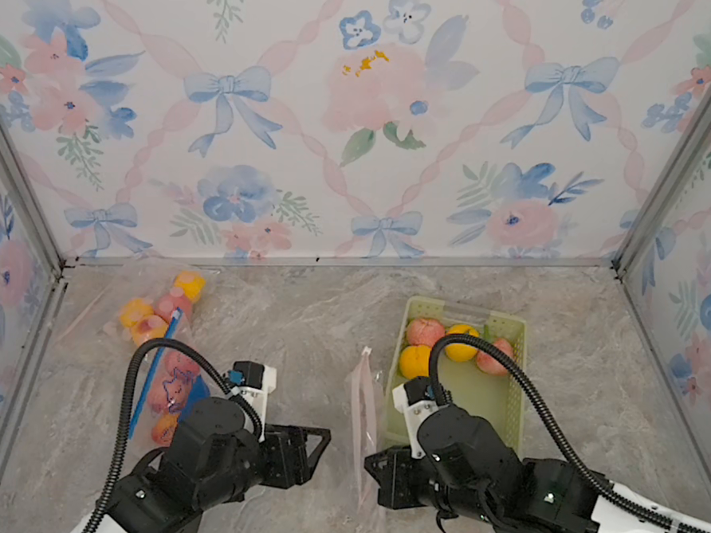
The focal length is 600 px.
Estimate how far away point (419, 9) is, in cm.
88.6
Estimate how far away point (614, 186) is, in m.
1.119
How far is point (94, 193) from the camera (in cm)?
113.2
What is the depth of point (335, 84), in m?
0.966
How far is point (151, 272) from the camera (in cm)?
115.7
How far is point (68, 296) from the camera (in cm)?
119.1
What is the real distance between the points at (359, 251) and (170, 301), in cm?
40.9
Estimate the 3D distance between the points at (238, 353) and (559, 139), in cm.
68.4
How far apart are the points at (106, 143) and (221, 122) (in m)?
0.209
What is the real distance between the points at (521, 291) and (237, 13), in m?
0.726
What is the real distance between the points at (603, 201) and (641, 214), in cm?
8.4
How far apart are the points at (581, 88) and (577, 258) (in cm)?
39.1
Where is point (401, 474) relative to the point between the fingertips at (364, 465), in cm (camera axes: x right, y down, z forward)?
3.1, -1.4, -9.9
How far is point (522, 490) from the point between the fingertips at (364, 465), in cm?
23.4
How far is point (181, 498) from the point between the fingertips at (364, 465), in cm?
25.8
